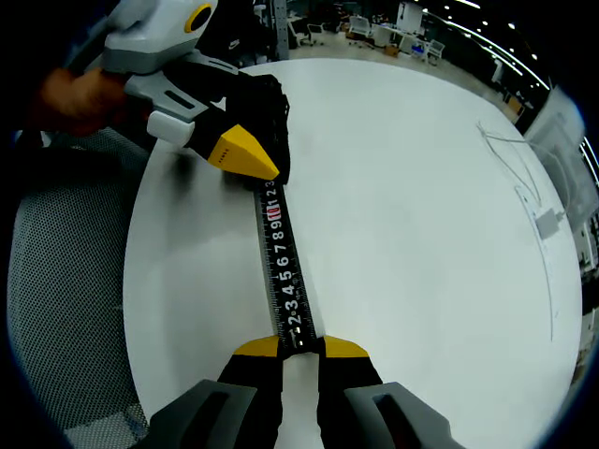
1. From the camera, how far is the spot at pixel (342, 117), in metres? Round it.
0.21
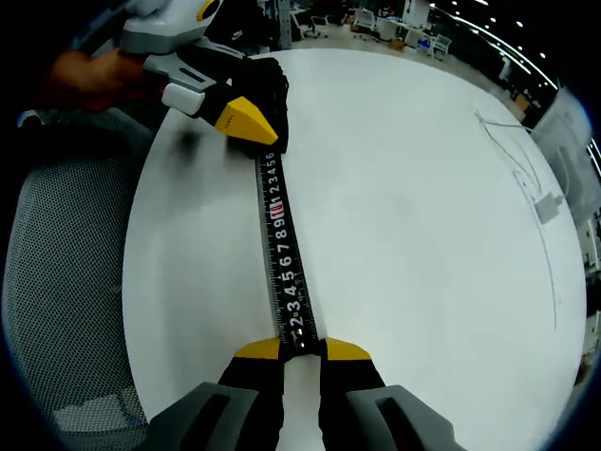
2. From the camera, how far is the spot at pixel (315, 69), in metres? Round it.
0.28
